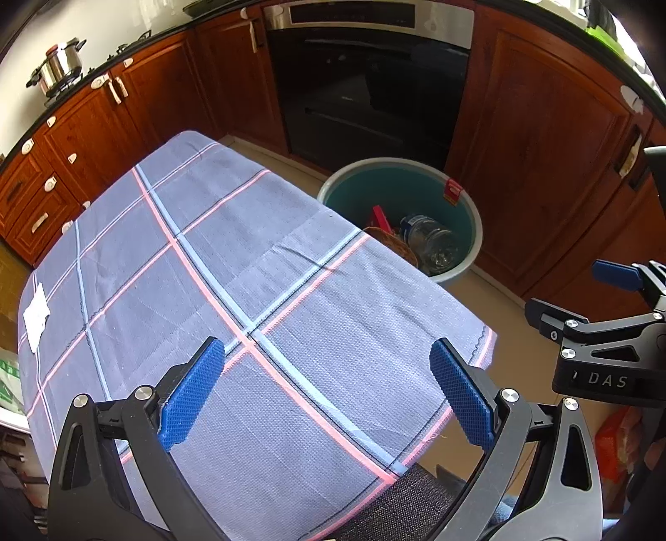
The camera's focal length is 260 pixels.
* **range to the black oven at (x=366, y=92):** 508 millimeters
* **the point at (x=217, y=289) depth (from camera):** 204 millimeters
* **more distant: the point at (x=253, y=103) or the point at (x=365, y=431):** The point at (x=253, y=103)
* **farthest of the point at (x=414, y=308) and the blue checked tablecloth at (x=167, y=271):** The blue checked tablecloth at (x=167, y=271)
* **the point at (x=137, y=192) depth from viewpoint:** 308 millimeters
